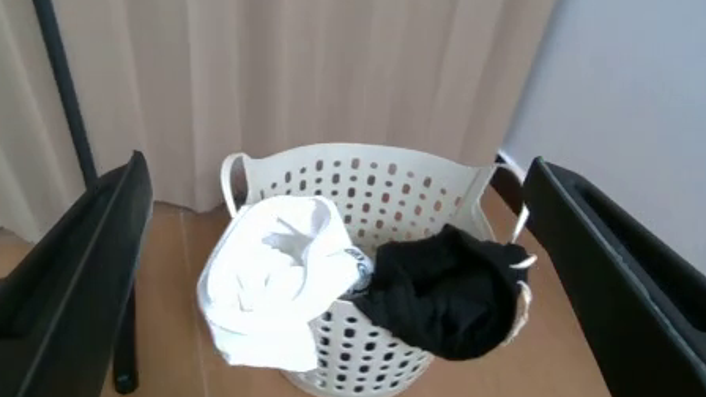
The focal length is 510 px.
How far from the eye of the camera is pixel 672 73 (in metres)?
0.930

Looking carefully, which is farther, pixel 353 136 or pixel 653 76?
pixel 353 136

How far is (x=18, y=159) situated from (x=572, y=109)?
115.1 cm

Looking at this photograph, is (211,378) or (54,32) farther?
(211,378)

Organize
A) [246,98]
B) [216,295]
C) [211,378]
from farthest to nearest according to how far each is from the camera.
[246,98]
[211,378]
[216,295]

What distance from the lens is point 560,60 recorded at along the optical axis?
45.86 inches

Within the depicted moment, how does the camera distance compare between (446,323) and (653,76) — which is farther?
(653,76)

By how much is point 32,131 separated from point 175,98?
293 mm

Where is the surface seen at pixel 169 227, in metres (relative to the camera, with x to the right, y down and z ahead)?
(-0.433, 0.069, 1.176)

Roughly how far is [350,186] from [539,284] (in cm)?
50.1

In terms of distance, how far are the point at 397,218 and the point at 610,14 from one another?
0.560 metres

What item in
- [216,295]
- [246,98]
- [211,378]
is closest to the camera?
[216,295]

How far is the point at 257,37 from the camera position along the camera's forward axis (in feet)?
3.196

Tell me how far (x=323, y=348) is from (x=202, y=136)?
533 millimetres

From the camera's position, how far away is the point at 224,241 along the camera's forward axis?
2.194 feet

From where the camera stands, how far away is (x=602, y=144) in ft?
3.587

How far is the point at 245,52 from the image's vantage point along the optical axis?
1002mm

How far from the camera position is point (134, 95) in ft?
3.301

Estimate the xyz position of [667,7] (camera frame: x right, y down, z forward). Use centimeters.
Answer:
(53.0, -32.5, 92.2)

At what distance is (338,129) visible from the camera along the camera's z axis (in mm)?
1195

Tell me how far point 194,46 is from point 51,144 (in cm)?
38.0

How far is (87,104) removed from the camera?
2.996 ft

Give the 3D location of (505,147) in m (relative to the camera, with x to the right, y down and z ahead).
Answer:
(0.394, -0.134, 1.387)
